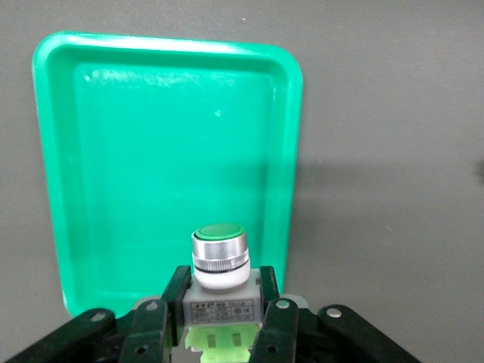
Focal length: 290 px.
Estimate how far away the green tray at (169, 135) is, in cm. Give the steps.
Real size ≈ 26.3 cm
Edge pixels: (46, 173), (294, 177)
Apparent size = √((294 - 46)² + (177 - 173)²) = 248 px
Distance = focal length · real size / apparent size = 290 · 26.3 / 248 = 30.8 cm
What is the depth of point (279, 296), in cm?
13.0
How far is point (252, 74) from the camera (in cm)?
31.6
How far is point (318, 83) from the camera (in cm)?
32.3
